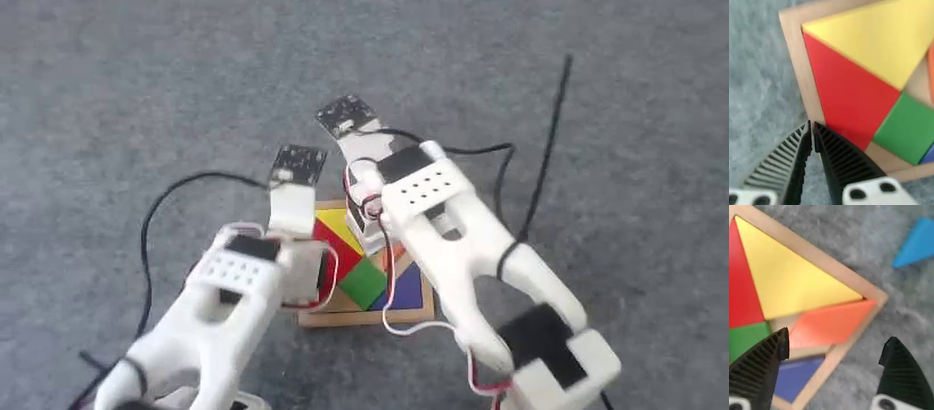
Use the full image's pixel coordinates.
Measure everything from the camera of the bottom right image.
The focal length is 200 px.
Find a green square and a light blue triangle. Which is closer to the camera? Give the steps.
Green square: pixel (743, 336), depth ≈ 15.7 cm
Light blue triangle: pixel (920, 241), depth ≈ 13.1 cm
Depths: 13.1 < 15.7
Closer: light blue triangle
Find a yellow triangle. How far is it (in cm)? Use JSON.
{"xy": [792, 277], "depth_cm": 14.2}
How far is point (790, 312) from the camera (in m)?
0.15
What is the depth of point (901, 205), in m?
0.13
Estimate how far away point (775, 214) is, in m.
0.14
